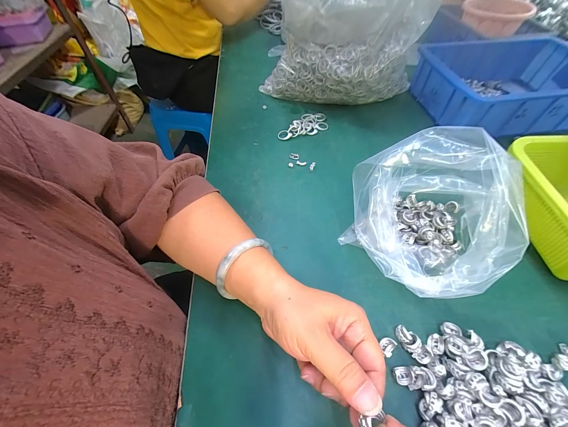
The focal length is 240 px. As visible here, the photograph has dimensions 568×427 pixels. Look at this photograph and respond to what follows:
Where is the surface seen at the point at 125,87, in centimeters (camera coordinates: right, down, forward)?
(-92.9, -73.5, 139.6)

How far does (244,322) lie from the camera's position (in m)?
0.25

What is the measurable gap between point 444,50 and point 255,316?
1.964 ft

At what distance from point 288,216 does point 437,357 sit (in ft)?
0.72

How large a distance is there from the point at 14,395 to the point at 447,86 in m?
0.61

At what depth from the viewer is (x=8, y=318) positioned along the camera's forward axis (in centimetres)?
12.9

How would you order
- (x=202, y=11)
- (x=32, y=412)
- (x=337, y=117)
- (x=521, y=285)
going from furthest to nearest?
(x=202, y=11) → (x=337, y=117) → (x=521, y=285) → (x=32, y=412)

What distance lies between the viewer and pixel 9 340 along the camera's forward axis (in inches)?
5.03

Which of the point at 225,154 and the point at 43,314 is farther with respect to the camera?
the point at 225,154

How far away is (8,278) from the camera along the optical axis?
0.437 ft

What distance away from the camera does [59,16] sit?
103.5cm

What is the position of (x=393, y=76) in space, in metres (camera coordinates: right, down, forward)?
(0.195, -0.242, 0.424)

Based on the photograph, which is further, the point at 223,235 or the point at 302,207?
the point at 302,207

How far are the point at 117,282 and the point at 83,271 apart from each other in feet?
0.09

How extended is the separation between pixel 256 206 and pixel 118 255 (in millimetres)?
176

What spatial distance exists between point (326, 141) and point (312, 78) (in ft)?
0.37

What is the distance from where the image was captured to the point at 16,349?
0.13 metres

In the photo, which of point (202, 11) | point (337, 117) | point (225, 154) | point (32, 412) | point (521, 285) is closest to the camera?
point (32, 412)

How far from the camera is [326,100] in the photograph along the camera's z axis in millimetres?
466

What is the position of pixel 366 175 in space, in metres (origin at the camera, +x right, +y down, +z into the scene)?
(0.088, -0.040, 0.255)

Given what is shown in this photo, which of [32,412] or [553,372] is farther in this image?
[553,372]

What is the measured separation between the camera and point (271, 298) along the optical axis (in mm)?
199

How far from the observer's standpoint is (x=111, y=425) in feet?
0.50
